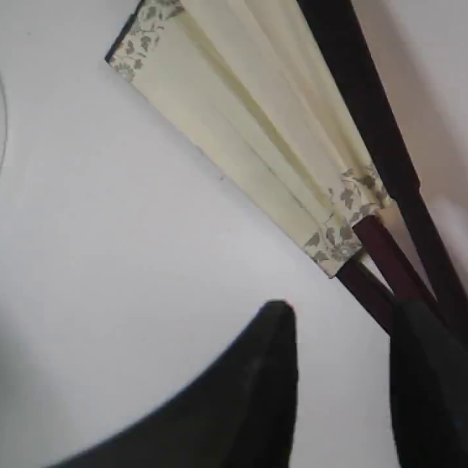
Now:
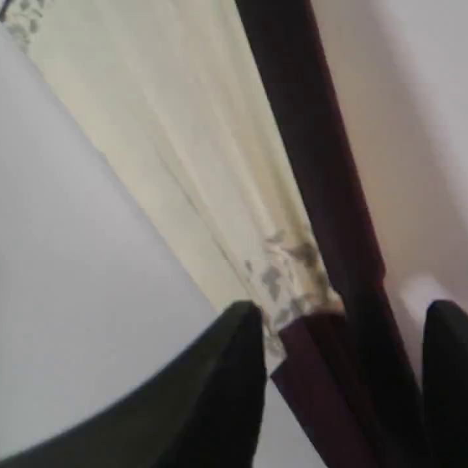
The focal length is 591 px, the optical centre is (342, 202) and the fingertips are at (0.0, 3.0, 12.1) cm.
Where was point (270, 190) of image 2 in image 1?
[344, 142]
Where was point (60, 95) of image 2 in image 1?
[163, 110]
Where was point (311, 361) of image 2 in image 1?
[377, 243]
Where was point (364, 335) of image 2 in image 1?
[414, 225]
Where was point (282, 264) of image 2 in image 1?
[353, 187]
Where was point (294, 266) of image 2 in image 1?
[361, 187]
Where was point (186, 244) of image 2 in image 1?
[269, 199]
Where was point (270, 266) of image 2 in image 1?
[345, 189]
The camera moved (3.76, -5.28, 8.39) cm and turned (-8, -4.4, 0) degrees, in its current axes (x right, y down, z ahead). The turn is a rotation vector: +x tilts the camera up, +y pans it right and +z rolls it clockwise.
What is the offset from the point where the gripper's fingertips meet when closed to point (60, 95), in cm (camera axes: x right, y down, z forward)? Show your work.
In image 1: (163, 110)
Lens distortion: small
Without the rotation = (163, 110) rotated by (8, 4.4, 0) degrees = (207, 26)
Shift in x = 207 - 60 = 147 px
Pixels from centre = 207 - 342 = -135 px
Depth = (focal length · move right - pixels from centre · move ahead) / shift = (591 · 3.76 - (-135) · 8.39) / 147 = (2222.16 - (-1132.65)) / 147 = 3354.81 / 147 = 22.8 cm
Right of the camera = (x - centre x) · depth / focal length = (60 - 342) · 22.8 / 591 = -10.9 cm
Down from the camera = (y - centre y) · depth / focal length = (95 - 202) · 22.8 / 591 = -4.1 cm
From the fingertips = (right, down, depth) - fingertips = (-10.9, -4.1, 22.8) - (0.0, 3.0, 12.1) = (-10.9, -7.1, 10.7) cm
If I closed now, would that point be between the fingertips? no
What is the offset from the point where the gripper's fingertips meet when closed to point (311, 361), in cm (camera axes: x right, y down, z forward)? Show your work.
In image 1: (377, 243)
Lens distortion: small
Without the rotation = (377, 243) rotated by (8, 4.4, 0) degrees = (423, 160)
Shift in y = 160 - 361 = -201 px
Pixels from centre = 160 - 202 = -42 px
Depth = (focal length · move down - pixels from centre · move ahead) / shift = (591 · (-5.28) - (-42) · 8.39) / (-201) = (-3120.48 - (-352.38)) / (-201) = -2768.1 / (-201) = 13.8 cm
Right of the camera = (x - centre x) · depth / focal length = (311 - 342) · 13.8 / 591 = -0.7 cm
Down from the camera = (y - centre y) · depth / focal length = (361 - 202) · 13.8 / 591 = 3.7 cm
From the fingertips = (right, down, depth) - fingertips = (-0.7, 3.7, 13.8) - (0.0, 3.0, 12.1) = (-0.7, 0.7, 1.7) cm
If I closed now, would that point be between the fingertips? maybe
